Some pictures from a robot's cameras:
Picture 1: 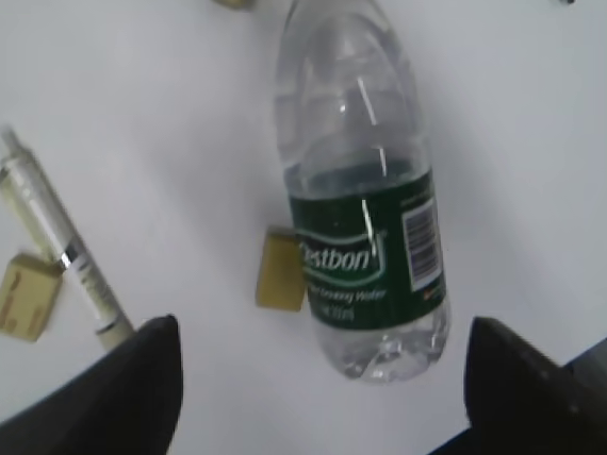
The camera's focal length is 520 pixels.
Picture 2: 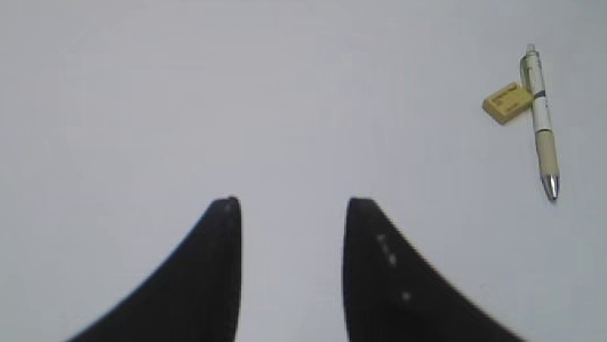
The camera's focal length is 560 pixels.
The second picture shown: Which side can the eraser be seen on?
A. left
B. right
B. right
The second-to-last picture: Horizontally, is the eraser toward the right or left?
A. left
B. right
A. left
